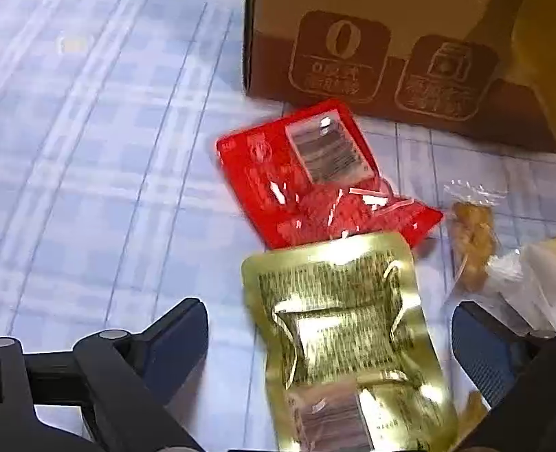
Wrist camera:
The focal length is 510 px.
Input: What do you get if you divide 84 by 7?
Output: Dividing 84 by 7 gives 12.
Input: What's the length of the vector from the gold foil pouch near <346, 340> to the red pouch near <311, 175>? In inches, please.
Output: 2.7
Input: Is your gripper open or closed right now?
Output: Open
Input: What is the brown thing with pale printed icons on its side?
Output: A cardboard box
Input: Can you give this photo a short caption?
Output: Snack packets on a checked cloth
